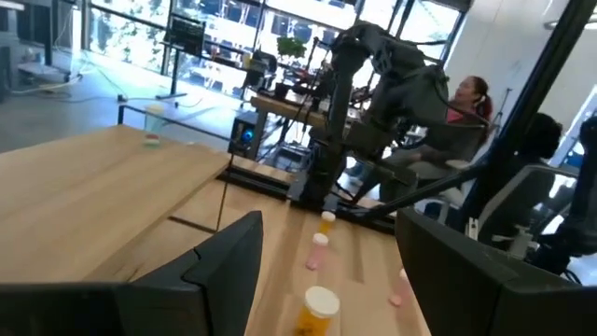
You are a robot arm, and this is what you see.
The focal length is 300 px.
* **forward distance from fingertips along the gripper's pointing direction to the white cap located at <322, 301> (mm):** 205
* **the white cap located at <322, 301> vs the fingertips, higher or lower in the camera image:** lower
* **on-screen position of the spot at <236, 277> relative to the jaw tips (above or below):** below
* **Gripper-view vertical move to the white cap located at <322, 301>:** down
